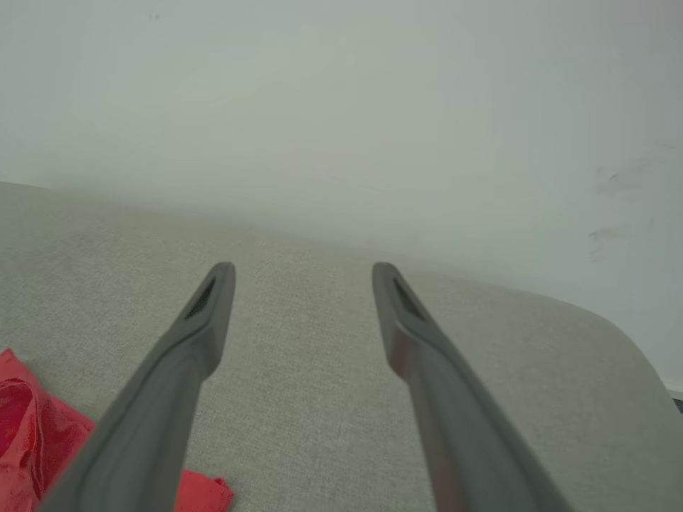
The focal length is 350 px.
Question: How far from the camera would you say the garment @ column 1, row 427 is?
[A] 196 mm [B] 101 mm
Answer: A

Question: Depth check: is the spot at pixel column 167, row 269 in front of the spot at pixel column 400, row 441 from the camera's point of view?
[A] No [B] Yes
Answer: A

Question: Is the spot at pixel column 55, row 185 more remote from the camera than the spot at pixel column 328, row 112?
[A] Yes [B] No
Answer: A

